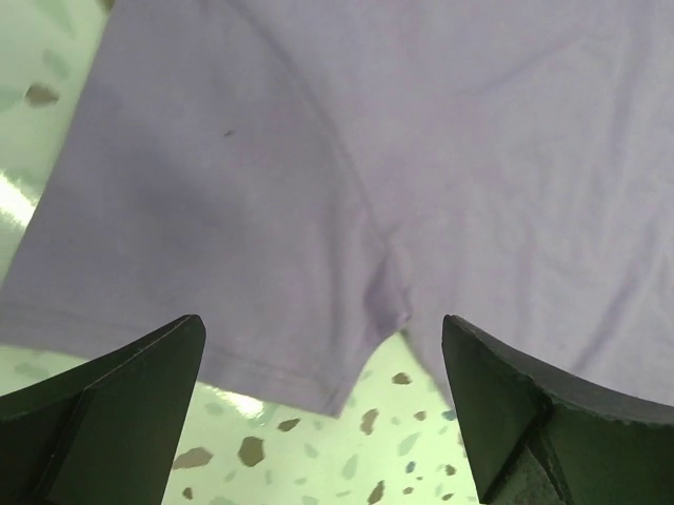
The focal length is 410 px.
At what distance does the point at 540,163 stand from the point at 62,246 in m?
0.299

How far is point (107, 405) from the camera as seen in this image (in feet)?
0.284

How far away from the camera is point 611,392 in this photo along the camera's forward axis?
80mm

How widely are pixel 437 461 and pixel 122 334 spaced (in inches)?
9.70

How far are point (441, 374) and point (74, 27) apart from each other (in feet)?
0.946

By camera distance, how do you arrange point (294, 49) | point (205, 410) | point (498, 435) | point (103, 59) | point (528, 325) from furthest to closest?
point (528, 325)
point (205, 410)
point (294, 49)
point (103, 59)
point (498, 435)

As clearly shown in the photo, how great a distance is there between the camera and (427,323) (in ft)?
0.924

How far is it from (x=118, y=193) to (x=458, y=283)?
21.4 cm

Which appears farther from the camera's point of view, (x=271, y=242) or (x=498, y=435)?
(x=271, y=242)

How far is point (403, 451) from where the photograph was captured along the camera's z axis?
0.298 metres

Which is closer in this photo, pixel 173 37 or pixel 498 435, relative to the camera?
pixel 498 435

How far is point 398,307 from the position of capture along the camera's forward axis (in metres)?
0.269

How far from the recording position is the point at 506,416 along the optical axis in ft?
0.305

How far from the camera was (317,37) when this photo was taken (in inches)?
8.30

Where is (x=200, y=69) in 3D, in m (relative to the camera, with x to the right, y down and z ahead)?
(-0.067, -0.087, 0.191)

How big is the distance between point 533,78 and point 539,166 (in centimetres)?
6.1

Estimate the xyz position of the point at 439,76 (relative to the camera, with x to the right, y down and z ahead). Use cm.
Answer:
(5.8, -10.8, 24.6)

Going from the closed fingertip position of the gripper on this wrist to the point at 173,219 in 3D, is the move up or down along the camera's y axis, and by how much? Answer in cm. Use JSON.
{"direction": "up", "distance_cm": 4.2}

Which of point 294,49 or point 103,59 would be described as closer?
point 103,59

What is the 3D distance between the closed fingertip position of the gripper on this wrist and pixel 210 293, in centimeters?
9.2

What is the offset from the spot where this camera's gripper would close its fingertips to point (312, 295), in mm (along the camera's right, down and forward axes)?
(-10, -1, 92)

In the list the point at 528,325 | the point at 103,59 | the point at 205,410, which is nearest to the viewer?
the point at 103,59

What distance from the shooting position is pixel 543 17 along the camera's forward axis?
0.270 meters

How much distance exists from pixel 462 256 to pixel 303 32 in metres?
0.171

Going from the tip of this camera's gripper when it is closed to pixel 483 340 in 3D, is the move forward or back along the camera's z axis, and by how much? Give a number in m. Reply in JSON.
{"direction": "back", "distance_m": 0.034}

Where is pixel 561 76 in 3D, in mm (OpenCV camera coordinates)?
(154, -127, 287)

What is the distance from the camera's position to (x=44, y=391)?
0.081m
